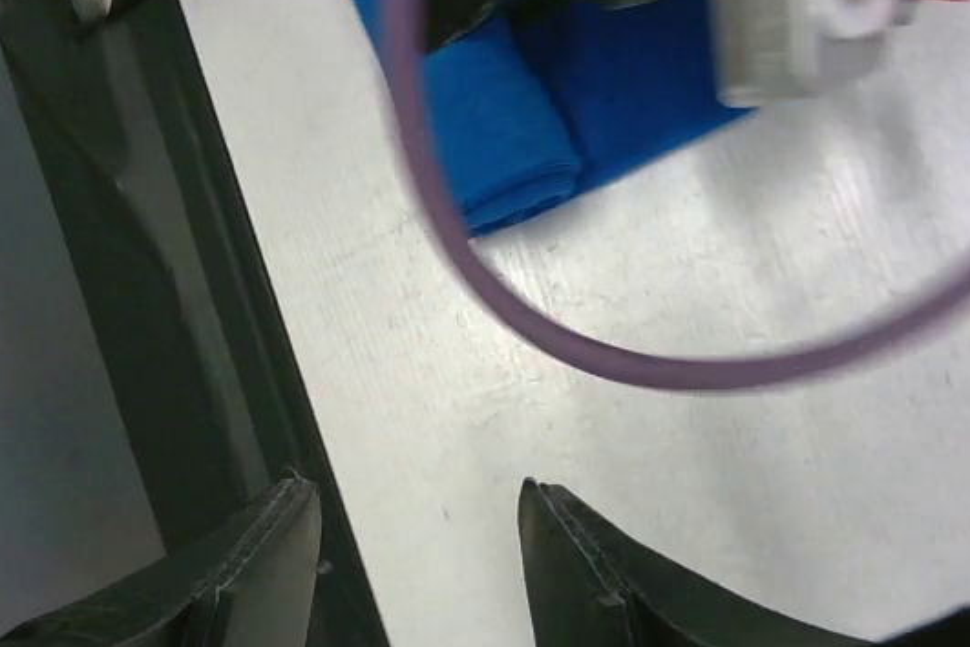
Q1. How far left/right must the TCP travel to sit in line with the blue cloth at pixel (552,106) in inches? Digits only. Use signs: + is right.
A1. +2.3

Q2. Advance the TCP 10 inches along its approach direction: would it remain short of the blue cloth at pixel (552,106)? Write 1 for yes and 0 for no.
A2. 0

